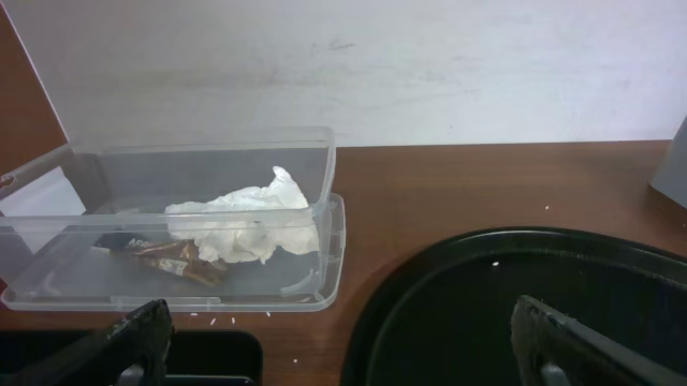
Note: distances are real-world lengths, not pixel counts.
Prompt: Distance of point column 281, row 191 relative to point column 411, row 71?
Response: 297 millimeters

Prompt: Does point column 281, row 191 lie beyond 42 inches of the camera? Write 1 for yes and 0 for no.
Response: 0

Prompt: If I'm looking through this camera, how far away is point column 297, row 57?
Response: 555 millimeters

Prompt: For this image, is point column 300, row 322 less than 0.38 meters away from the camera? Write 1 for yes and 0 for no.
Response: 1

